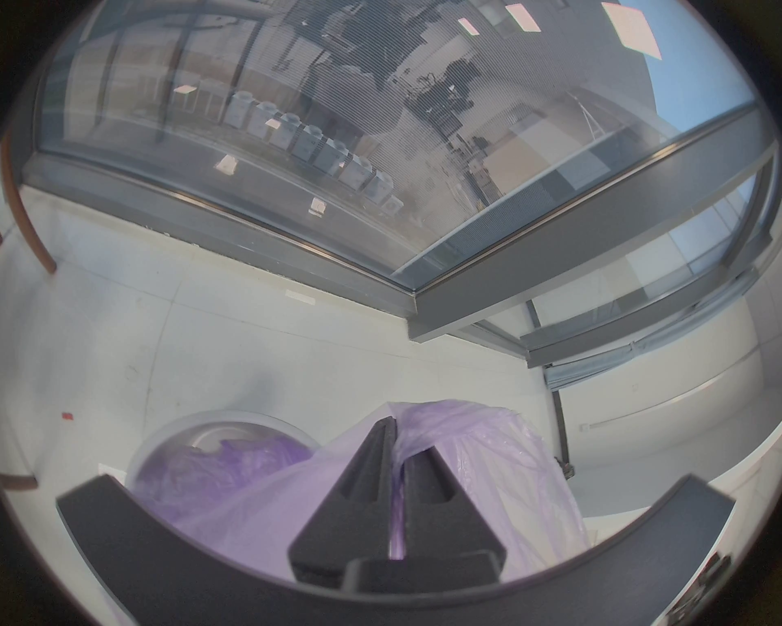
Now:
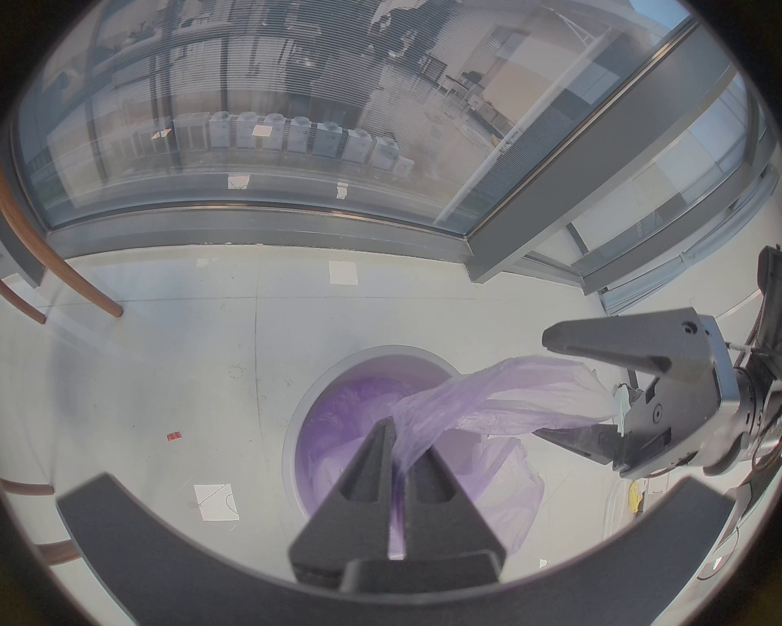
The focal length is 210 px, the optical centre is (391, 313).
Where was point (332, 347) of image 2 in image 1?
[233, 378]
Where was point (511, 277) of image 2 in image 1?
[453, 341]
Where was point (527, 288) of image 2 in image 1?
[468, 354]
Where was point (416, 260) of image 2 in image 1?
[355, 304]
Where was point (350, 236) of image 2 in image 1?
[288, 264]
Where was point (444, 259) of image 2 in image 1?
[386, 311]
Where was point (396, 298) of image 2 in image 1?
[319, 341]
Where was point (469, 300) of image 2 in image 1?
[400, 358]
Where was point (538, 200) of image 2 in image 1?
[493, 275]
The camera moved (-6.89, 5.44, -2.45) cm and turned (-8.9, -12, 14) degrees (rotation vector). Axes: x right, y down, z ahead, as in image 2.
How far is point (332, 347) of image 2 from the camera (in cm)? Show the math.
Match in image 1: (233, 378)
Lens distortion: too large to triangulate
Depth by eye ≈ 42.6 cm
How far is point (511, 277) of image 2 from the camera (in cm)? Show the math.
Match in image 1: (453, 341)
Lens distortion: too large to triangulate
Depth by eye ≈ 83.7 cm
